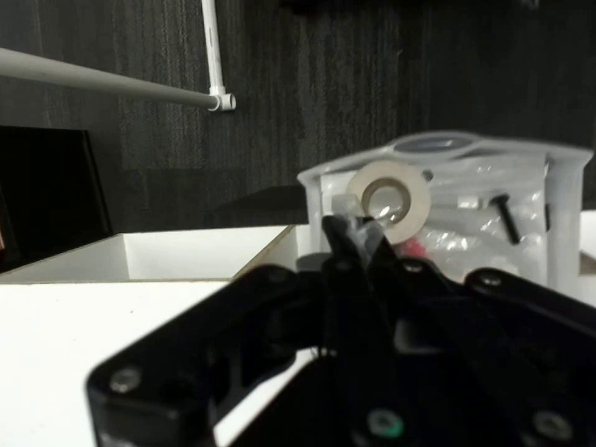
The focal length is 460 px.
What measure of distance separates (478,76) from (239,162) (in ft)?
1.976

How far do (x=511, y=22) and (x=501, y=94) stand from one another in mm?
153

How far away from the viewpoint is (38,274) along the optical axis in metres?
0.548

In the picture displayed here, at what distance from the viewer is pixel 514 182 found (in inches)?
11.68

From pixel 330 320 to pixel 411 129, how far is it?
1.080 meters

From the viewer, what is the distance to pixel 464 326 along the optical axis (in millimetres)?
97

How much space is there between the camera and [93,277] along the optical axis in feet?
2.158

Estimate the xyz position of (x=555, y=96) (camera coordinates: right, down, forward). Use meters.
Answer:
(0.563, -0.279, 1.053)

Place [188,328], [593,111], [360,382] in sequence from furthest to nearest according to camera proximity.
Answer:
[593,111], [188,328], [360,382]

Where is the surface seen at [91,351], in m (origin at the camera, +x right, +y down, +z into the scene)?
(-0.210, 0.130, 0.448)

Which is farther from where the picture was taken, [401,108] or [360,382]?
[401,108]

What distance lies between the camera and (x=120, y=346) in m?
0.441

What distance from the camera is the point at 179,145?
1.220m

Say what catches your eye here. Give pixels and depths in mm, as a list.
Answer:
- tape [419, 201]: 298 mm

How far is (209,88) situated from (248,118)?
12.4cm

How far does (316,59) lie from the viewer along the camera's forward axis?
1124 mm

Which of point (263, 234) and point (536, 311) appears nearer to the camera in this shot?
point (536, 311)

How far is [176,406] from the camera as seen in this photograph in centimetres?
8.5
